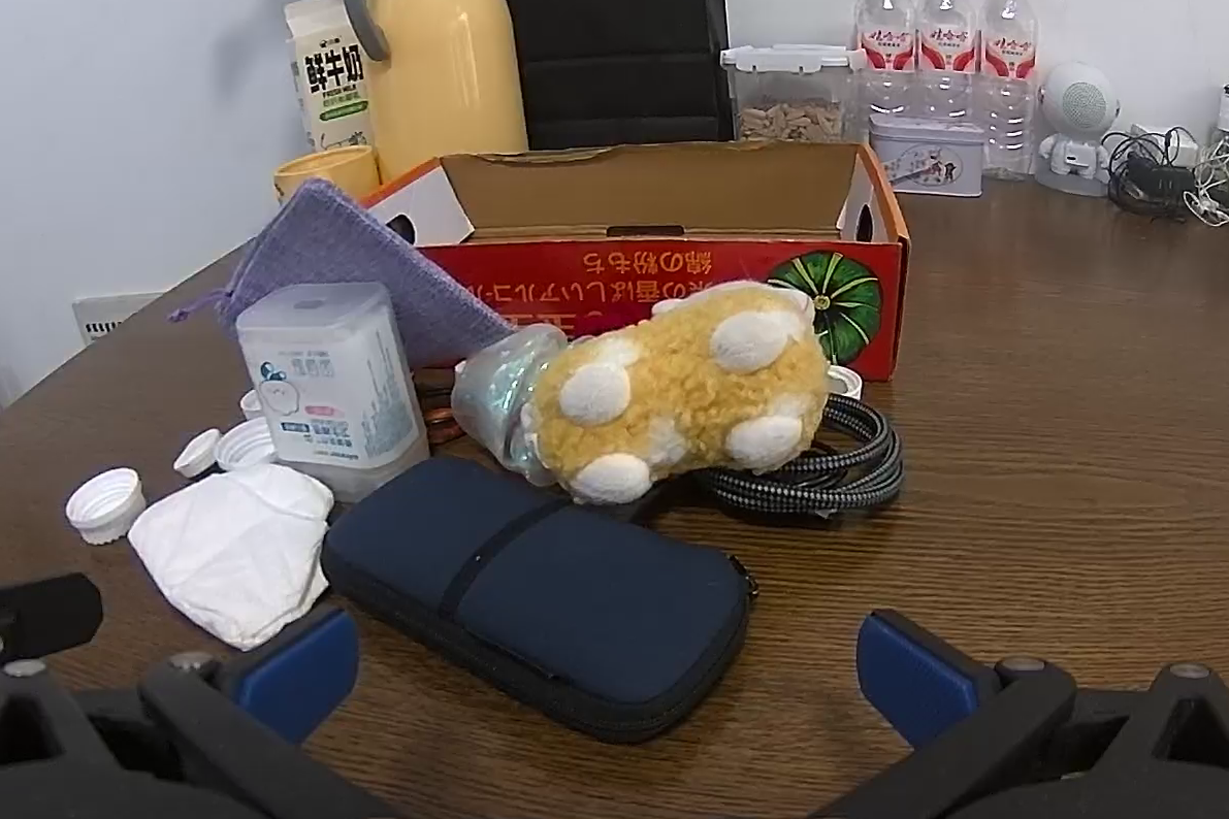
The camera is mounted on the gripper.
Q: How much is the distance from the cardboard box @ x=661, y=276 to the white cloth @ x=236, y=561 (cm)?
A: 22.1
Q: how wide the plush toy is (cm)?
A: 5.8
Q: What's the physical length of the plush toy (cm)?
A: 10.1
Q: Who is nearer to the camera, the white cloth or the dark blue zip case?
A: dark blue zip case
